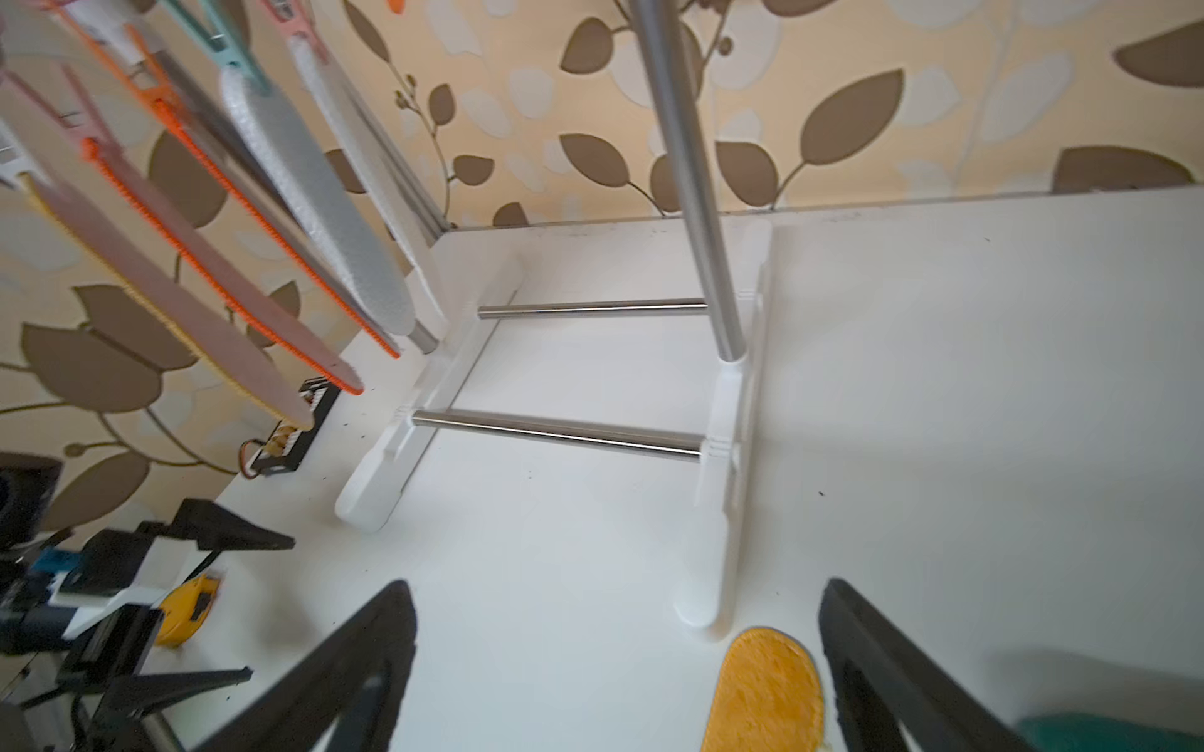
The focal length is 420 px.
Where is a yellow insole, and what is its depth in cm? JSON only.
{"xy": [767, 709], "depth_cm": 25.5}
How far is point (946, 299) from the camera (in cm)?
37.5
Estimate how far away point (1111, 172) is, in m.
0.390
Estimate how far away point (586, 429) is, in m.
0.433
